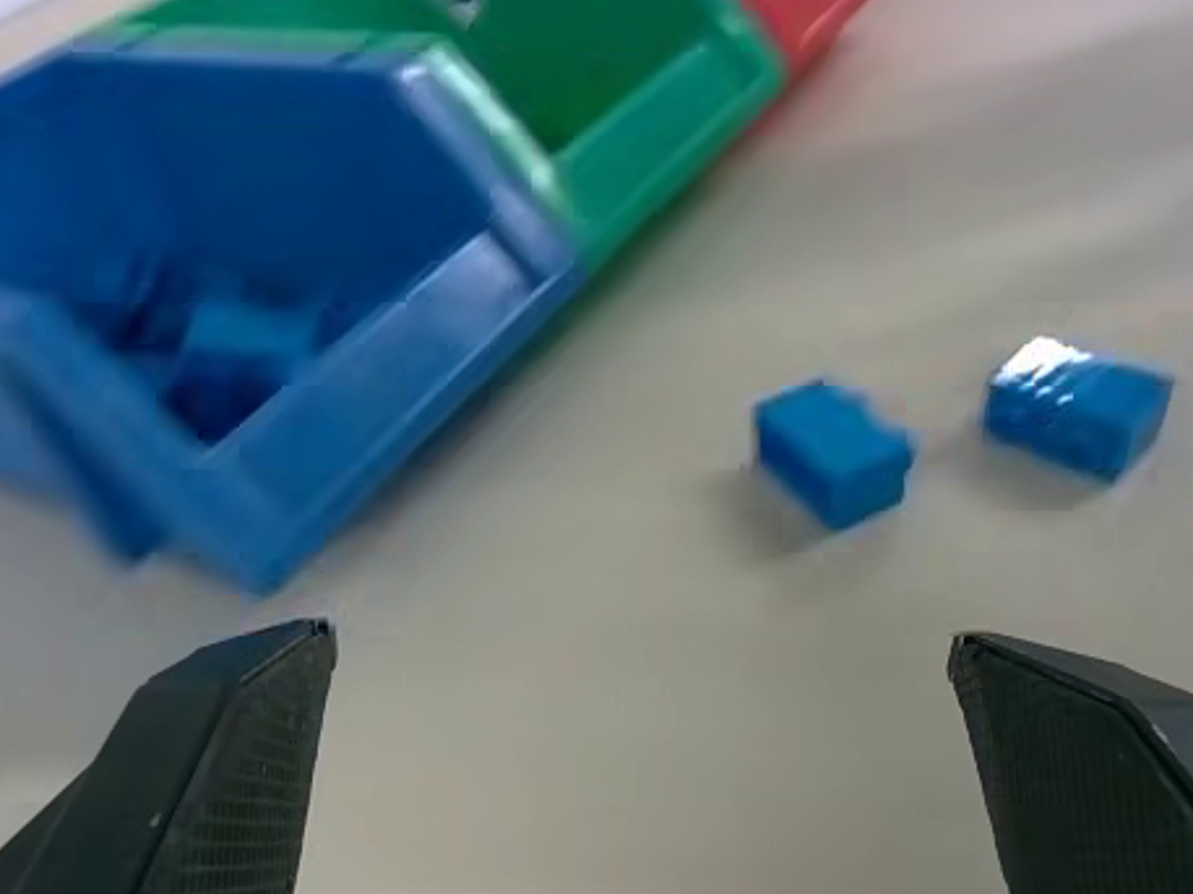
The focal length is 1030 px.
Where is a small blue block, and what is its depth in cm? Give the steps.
Pixel: (842, 462)
Edges: (778, 396), (893, 506)
Span in pixels = √((893 - 778)² + (506 - 396)²) = 159 px
True span ≈ 3.6 cm
Depth = focal length · true span / span in pixels = 1030 · 3.6 / 159 = 23.3 cm
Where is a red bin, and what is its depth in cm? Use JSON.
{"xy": [800, 6], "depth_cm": 33.0}
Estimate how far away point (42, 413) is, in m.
0.217
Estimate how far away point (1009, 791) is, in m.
0.091
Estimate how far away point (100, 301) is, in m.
0.297
